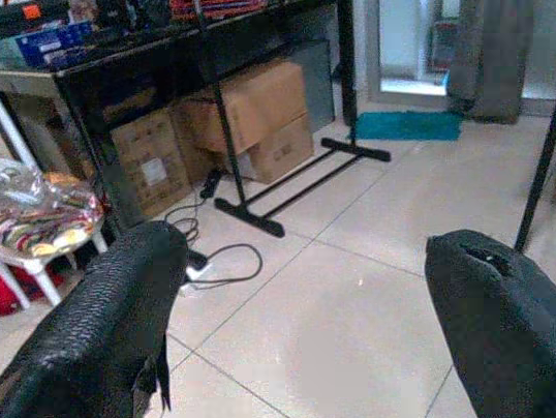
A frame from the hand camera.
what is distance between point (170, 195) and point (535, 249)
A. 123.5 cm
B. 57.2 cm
A
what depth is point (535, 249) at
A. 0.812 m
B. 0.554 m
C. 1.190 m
C
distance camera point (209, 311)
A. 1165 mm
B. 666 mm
A
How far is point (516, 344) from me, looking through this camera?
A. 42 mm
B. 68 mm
B
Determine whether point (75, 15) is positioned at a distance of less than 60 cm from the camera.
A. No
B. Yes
A
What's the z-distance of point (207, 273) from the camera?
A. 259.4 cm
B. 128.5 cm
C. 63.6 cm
B
